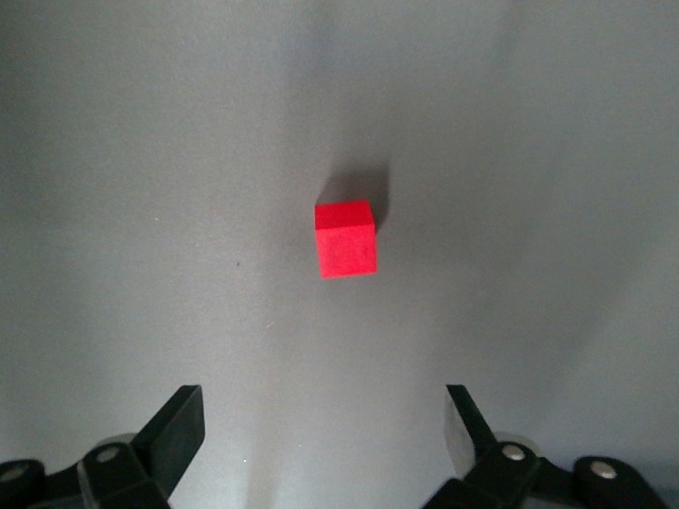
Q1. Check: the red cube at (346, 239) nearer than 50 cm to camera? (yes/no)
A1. yes

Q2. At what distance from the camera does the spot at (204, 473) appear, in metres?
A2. approx. 0.439 m

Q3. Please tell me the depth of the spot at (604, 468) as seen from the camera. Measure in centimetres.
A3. approx. 9.3 cm

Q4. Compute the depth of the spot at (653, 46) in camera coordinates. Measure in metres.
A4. approx. 0.231 m

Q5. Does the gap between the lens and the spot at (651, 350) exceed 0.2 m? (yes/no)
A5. yes

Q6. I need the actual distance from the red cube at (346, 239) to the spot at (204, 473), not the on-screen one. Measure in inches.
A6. approx. 13.7 in

